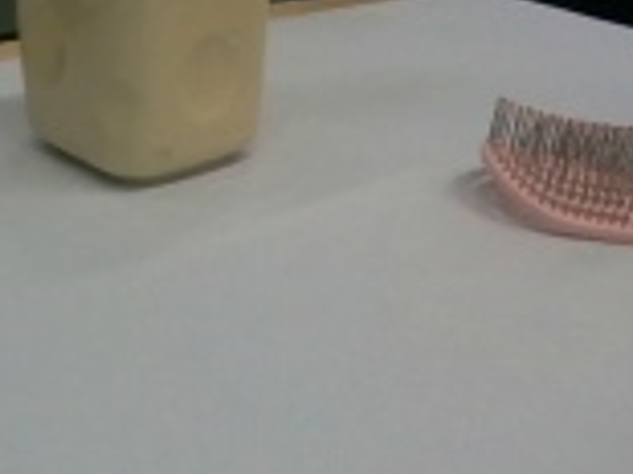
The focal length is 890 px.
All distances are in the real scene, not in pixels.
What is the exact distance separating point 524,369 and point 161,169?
0.557 feet

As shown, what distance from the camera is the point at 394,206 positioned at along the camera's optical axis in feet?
1.217

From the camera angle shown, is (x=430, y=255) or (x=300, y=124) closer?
(x=430, y=255)

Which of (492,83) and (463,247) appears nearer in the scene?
(463,247)

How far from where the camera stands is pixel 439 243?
1.128ft

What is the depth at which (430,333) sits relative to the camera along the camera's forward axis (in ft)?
0.935

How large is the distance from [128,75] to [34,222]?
0.216ft

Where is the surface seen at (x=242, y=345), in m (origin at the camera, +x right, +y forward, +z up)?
(-0.023, 0.268, -0.033)

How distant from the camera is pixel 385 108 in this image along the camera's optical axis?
484 mm

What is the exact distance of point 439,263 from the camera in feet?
1.082

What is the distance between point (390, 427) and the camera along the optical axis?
240mm

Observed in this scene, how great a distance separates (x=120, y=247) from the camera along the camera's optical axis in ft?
1.042

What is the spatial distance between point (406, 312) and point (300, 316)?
36 millimetres

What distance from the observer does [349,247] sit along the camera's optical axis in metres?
0.334

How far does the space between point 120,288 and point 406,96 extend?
0.840ft

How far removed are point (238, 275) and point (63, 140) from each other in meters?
0.114

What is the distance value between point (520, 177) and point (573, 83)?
0.675 feet

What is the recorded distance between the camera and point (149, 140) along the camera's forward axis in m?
0.352

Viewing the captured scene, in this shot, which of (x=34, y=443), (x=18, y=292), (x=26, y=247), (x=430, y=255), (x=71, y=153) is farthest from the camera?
(x=71, y=153)

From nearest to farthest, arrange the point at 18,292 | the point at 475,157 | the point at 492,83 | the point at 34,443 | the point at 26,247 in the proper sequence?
the point at 34,443, the point at 18,292, the point at 26,247, the point at 475,157, the point at 492,83

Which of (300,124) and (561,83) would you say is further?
(561,83)

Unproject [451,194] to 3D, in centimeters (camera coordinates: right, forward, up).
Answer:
(5.7, 38.8, 1.8)

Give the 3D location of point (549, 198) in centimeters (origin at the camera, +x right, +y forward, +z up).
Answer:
(9.3, 36.5, 1.5)
